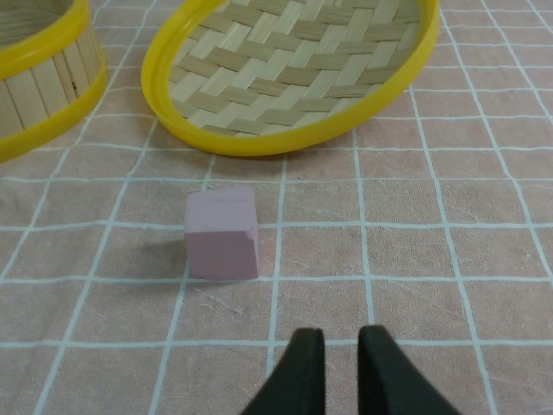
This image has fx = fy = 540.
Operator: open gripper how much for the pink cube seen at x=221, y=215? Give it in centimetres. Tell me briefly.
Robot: The real-world width of the pink cube seen at x=221, y=215 is close to 3.5 centimeters.
